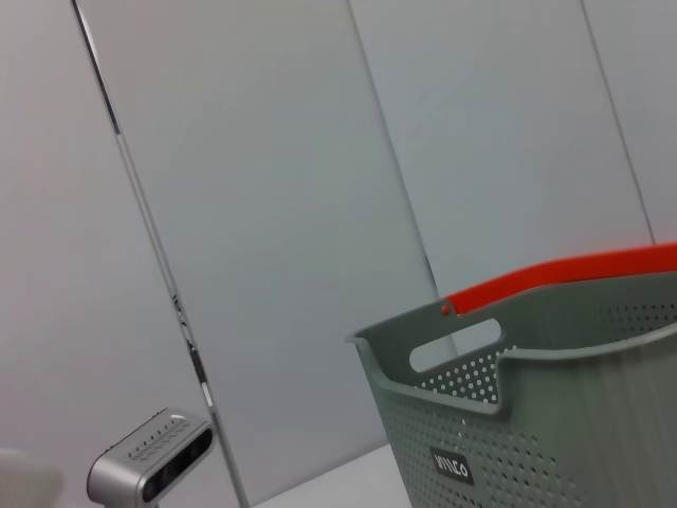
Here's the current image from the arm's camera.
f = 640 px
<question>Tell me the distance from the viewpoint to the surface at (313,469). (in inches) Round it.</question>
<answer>Looks like 35 inches.</answer>
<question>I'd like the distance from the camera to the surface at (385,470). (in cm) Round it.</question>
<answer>I'd estimate 83 centimeters.</answer>
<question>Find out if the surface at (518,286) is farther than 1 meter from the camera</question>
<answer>No</answer>
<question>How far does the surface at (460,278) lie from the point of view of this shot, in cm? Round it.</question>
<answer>Its depth is about 90 centimeters.</answer>
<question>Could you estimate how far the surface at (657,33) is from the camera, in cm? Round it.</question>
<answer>Estimated at 53 centimeters.</answer>
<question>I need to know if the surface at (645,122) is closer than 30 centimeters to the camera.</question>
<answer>No</answer>
